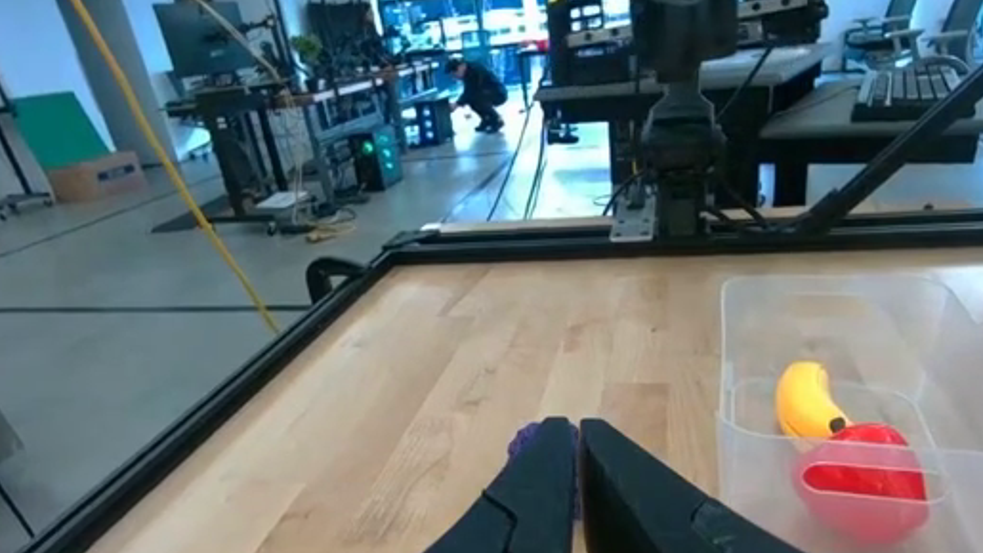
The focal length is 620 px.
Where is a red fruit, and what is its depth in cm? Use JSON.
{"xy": [857, 479], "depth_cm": 29.1}
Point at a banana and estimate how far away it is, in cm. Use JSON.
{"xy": [812, 416], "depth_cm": 36.3}
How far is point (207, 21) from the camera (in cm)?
369.4
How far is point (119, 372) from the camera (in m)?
2.606
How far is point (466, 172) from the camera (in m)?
4.962
